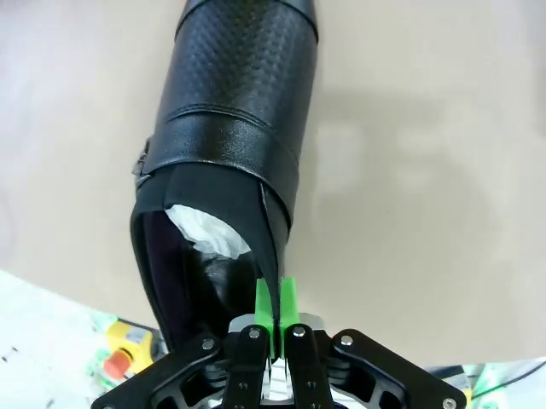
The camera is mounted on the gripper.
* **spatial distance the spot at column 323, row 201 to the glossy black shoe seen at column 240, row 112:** 9.9 cm
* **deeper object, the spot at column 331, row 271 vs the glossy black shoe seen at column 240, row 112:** the spot at column 331, row 271
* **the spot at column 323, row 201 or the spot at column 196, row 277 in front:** the spot at column 196, row 277
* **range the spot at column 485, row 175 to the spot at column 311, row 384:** 18.0 cm
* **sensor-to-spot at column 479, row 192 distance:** 17.9 cm
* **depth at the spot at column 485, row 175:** 17.5 cm
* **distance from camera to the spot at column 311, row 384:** 8.0 cm
